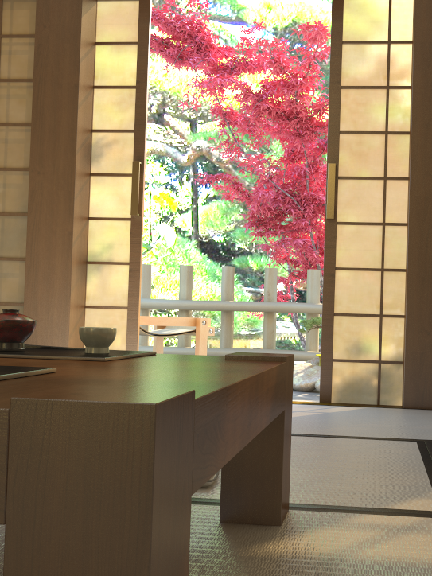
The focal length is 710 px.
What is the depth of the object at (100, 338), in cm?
143.8
